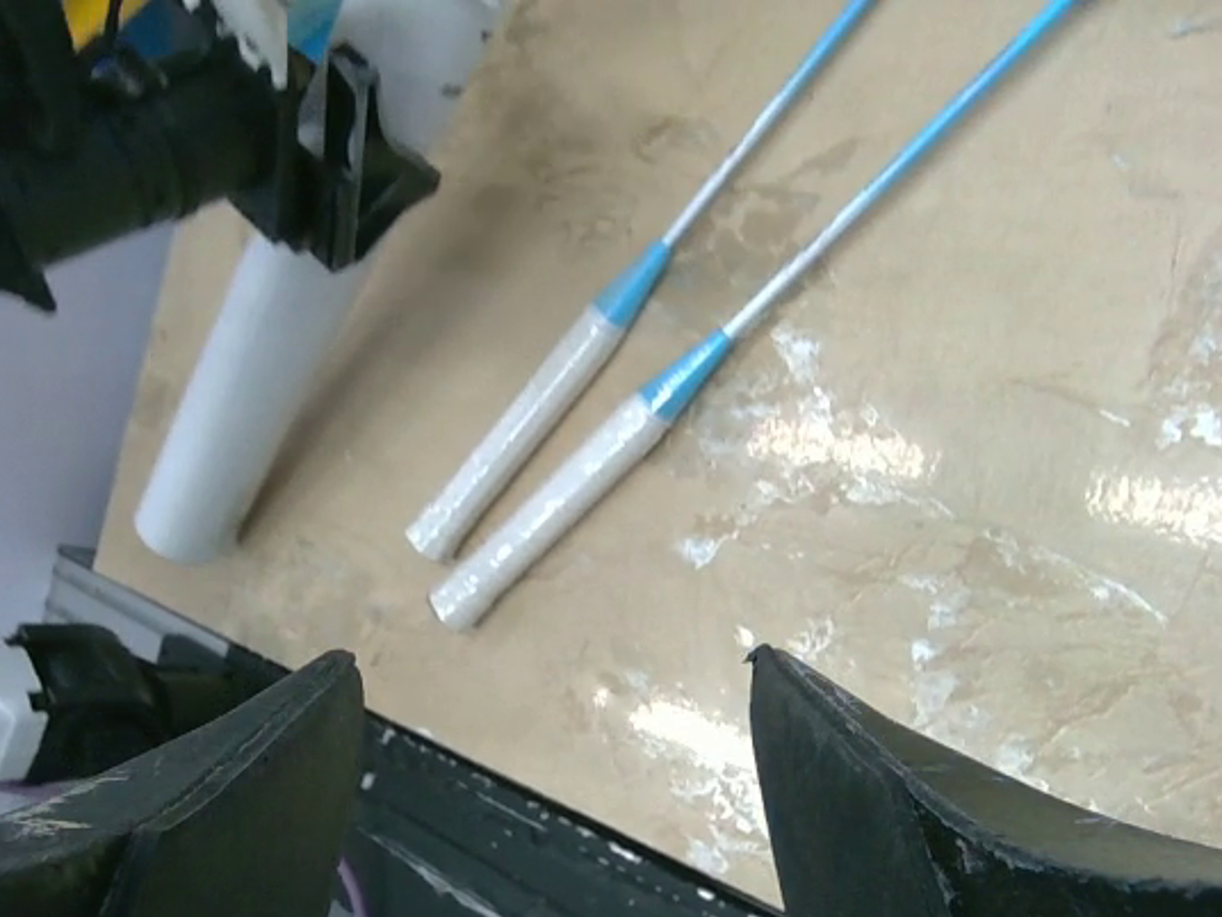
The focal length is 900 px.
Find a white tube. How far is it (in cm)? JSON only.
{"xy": [621, 443], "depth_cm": 42.9}
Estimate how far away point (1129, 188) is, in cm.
33.4
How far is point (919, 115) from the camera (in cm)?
38.4
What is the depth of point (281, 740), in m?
0.11
